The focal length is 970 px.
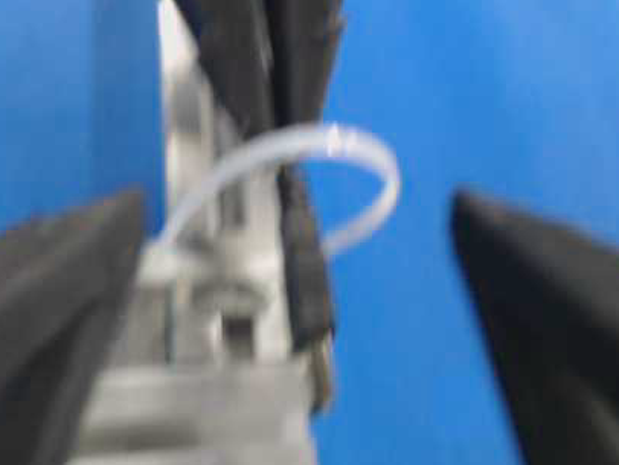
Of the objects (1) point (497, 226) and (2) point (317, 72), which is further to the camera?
(2) point (317, 72)

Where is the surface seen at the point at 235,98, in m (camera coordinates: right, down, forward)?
(-0.013, -0.024, 0.175)

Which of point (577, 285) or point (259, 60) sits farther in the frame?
point (259, 60)

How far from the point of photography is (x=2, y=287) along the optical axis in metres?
0.098

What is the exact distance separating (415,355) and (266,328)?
1.91 inches

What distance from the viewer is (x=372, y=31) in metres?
0.297

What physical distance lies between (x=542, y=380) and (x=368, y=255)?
133 millimetres

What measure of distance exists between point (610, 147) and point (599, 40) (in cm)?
4.1

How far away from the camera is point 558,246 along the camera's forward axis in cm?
11.7

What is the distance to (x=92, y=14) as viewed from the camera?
0.292m

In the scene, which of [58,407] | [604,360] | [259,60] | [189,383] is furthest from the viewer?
[189,383]

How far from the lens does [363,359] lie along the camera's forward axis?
0.244m

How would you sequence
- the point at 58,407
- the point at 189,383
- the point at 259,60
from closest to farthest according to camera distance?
the point at 58,407 < the point at 259,60 < the point at 189,383

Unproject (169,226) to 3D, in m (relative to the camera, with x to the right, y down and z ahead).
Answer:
(-0.029, -0.001, 0.204)

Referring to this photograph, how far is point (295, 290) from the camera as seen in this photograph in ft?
0.585

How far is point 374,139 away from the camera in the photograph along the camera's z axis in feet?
0.909

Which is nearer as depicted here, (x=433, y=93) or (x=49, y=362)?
(x=49, y=362)

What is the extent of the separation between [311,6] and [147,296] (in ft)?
0.271

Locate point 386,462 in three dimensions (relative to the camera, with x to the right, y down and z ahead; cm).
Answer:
(1.8, 5.4, 23.2)

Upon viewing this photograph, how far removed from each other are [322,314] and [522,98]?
0.142 meters

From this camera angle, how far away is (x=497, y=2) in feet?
1.006

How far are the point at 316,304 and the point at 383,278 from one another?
84 millimetres

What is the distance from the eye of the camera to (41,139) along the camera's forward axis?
26.9 cm
